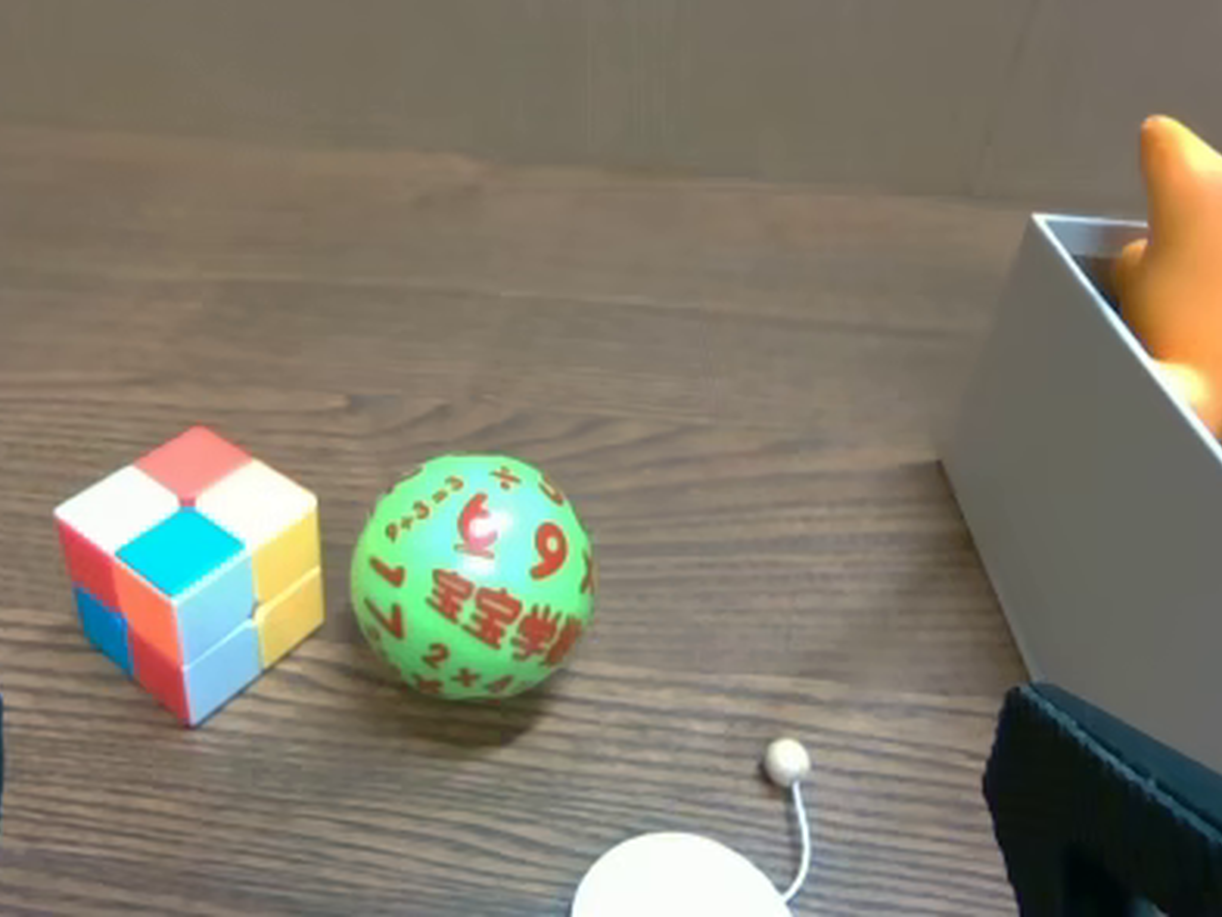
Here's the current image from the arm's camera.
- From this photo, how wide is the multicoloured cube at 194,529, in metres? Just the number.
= 0.070
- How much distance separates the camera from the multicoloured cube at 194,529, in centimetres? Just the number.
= 26.1
